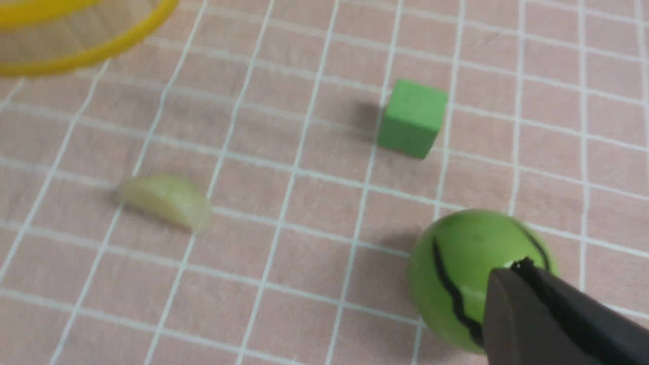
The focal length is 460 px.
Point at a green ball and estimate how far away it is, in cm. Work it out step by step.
Position in the image: (474, 242)
Opposite edges: (425, 321), (519, 222)
Size in pixels = sqrt((519 - 425)^2 + (321 - 222)^2) = 137 px
Actual size: about 7.0 cm
Depth = focal length * actual size / size in pixels = 460 * 7.0 / 137 = 23.5 cm
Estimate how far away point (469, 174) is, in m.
0.318
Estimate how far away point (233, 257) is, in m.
0.283
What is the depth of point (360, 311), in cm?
27.7
